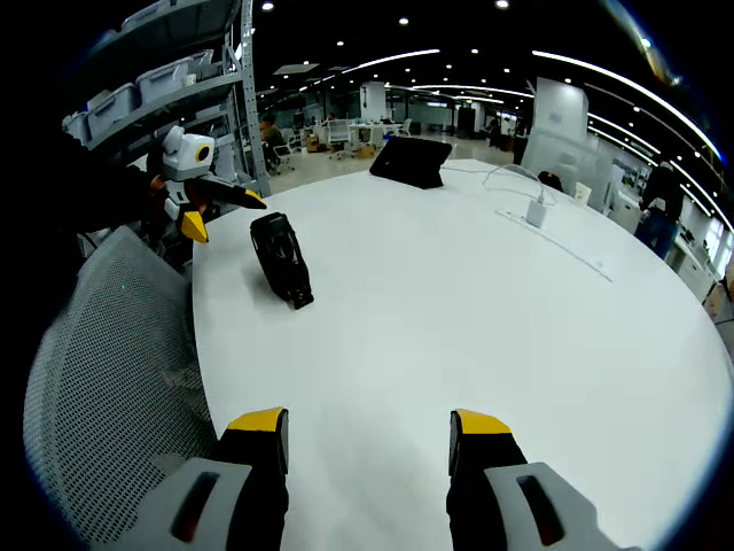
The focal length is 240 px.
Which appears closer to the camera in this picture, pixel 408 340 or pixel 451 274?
pixel 408 340

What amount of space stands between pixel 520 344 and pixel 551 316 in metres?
0.073

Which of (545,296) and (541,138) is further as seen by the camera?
(541,138)

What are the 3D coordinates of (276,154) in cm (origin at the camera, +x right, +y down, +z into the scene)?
(-142.3, -211.3, 312.6)

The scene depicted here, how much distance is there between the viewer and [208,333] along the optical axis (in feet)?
0.751

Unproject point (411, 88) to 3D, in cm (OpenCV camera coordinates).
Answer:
(93.6, -453.5, 398.5)

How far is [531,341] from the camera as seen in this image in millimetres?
209

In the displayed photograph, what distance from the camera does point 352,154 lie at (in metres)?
3.398

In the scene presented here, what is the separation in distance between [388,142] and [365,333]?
24.26 inches

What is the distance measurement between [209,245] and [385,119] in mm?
4450

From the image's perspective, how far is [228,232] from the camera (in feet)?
1.356

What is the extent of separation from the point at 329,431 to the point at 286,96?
608.4 centimetres

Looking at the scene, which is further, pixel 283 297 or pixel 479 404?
pixel 283 297

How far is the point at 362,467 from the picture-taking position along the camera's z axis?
0.138 metres

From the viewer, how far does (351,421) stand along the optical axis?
0.165m

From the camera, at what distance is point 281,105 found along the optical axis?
398.2 cm

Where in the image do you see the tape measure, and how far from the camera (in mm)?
[282, 261], 251 mm

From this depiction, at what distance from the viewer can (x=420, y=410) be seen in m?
0.170
